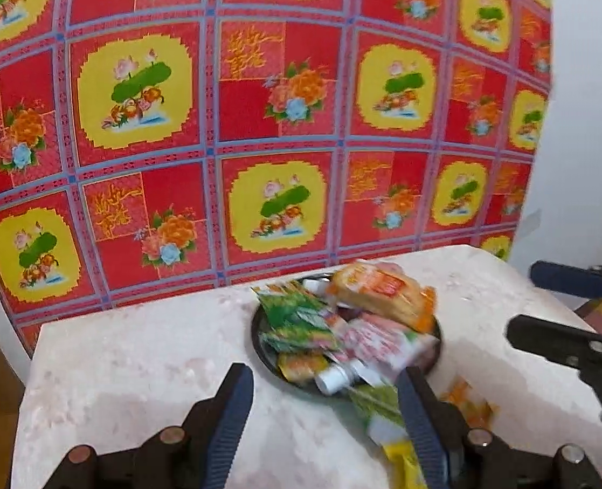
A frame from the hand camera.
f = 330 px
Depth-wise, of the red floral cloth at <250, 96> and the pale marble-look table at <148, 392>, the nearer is the pale marble-look table.
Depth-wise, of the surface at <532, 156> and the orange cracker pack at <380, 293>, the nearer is the orange cracker pack at <380, 293>.
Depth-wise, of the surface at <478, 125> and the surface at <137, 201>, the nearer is the surface at <137, 201>.
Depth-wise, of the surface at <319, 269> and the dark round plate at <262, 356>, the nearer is the dark round plate at <262, 356>.
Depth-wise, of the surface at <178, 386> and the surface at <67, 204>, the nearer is the surface at <178, 386>.
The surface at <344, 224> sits 16.7 inches from the camera.
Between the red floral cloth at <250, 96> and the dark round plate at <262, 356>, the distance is 9.8 inches.
